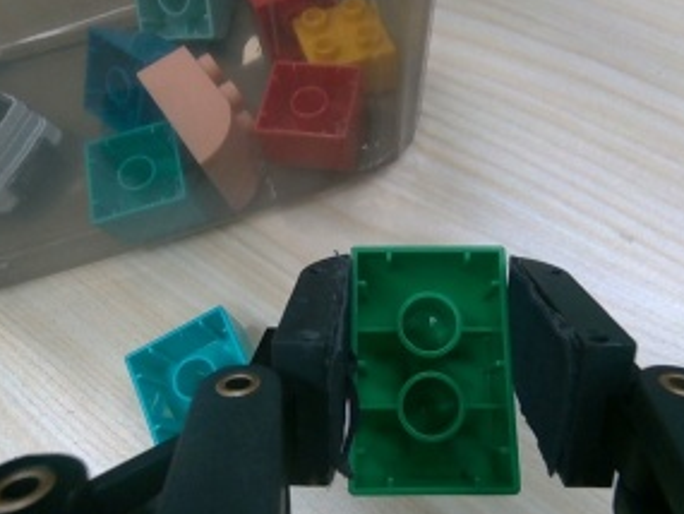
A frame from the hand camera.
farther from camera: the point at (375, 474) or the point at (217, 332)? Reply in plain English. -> My answer is the point at (217, 332).
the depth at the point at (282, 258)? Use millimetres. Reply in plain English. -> 189 mm, roughly.
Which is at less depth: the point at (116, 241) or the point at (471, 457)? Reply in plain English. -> The point at (471, 457) is closer.
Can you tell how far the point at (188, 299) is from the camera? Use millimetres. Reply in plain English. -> Maybe 188 mm.
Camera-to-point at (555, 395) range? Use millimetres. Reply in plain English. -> I'd estimate 75 mm.
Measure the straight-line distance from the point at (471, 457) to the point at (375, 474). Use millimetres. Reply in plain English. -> My estimate is 17 mm.
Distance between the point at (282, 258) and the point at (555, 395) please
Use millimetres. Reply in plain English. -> That's roughly 127 mm.
